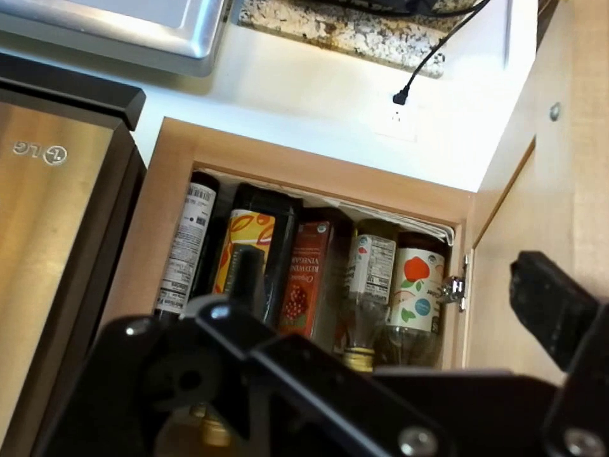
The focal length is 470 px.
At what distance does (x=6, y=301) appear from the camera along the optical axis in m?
0.34

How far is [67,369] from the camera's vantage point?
0.39m

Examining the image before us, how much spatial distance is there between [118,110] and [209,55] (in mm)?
395

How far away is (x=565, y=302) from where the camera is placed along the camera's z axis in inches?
5.10

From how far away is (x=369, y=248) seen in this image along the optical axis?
52.5cm

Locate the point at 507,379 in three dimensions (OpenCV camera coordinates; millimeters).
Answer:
(42, 31, 96)

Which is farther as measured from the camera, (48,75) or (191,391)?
(48,75)

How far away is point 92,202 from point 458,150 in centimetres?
74.6

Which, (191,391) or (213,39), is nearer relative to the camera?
(191,391)

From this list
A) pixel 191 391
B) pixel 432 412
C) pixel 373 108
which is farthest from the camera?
pixel 373 108

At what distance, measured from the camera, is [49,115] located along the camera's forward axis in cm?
37.4

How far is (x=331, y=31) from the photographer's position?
92.2 centimetres

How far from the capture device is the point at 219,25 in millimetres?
764

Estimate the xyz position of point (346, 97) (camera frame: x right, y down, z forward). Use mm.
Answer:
(80, -254, 903)

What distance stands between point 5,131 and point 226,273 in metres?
0.23

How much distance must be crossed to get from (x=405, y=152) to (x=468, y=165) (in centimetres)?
13.5

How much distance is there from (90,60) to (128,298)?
54.9 centimetres

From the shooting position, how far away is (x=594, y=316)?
0.406ft

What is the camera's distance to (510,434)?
0.265 feet

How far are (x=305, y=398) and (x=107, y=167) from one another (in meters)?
0.35

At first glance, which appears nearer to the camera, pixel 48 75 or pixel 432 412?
pixel 432 412

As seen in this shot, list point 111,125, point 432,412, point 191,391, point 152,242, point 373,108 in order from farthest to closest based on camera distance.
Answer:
point 373,108 → point 152,242 → point 111,125 → point 191,391 → point 432,412

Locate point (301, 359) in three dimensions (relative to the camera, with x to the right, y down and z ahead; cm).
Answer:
(-0.1, 2.6, 9.1)
